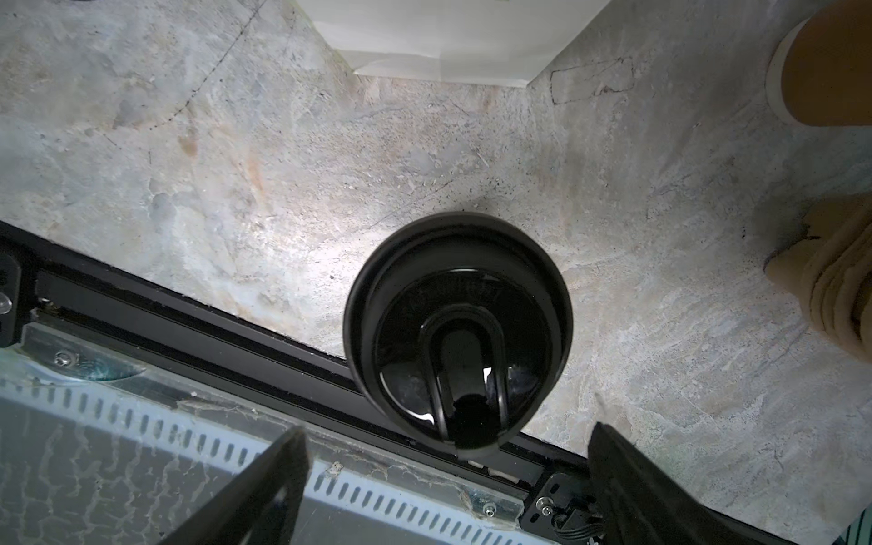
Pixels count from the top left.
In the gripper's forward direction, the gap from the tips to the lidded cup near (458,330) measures 2.2cm.
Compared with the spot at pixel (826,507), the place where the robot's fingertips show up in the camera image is higher.
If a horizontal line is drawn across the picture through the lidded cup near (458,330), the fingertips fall below it.
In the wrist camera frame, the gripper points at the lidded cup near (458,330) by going up.
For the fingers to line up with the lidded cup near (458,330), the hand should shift 0.5cm to the right.
